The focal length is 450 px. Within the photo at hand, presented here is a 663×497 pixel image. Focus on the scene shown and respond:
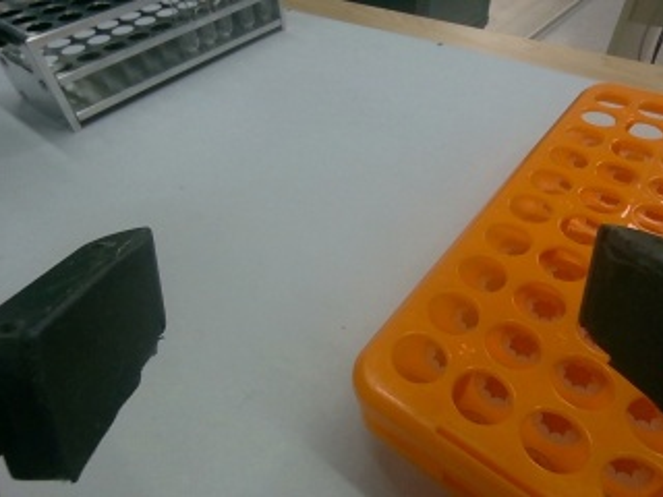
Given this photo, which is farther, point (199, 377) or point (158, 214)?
point (158, 214)

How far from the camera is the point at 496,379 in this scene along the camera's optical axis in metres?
0.144

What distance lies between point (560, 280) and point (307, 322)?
115 millimetres

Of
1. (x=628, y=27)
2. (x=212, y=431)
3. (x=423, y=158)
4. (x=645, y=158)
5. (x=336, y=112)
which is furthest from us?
(x=628, y=27)

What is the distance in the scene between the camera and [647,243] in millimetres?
74

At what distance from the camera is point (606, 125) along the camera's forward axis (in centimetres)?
25.1

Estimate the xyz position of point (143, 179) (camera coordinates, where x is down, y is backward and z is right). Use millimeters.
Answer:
(-48, -311, -129)

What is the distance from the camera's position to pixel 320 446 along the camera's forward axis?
7.09 inches

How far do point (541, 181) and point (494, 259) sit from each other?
0.202 ft

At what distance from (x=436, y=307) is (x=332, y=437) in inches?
2.73

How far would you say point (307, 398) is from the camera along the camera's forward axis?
0.194m

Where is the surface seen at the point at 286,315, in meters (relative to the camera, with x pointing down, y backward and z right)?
(0.034, -0.225, -0.022)

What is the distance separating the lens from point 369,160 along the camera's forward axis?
0.310m

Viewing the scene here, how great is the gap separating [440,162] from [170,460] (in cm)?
23.4

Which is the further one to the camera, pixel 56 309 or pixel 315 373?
pixel 315 373

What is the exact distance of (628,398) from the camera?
0.134 metres

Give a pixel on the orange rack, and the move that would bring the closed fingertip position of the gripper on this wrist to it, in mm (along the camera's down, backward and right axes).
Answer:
(543, 319), offset (18, -50, 67)

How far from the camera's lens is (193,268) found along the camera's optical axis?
252 millimetres
